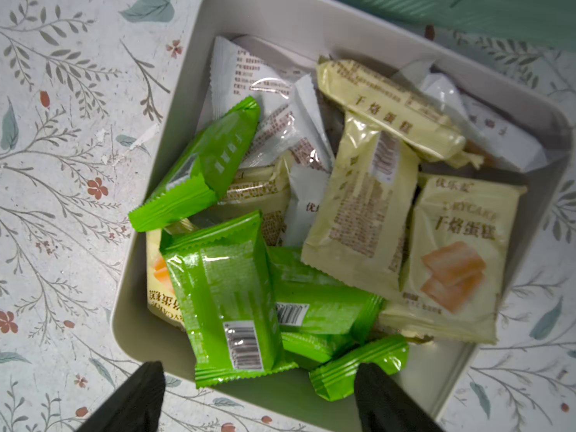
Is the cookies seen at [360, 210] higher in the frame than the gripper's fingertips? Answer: Yes.
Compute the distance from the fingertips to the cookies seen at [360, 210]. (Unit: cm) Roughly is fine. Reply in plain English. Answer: About 8 centimetres.
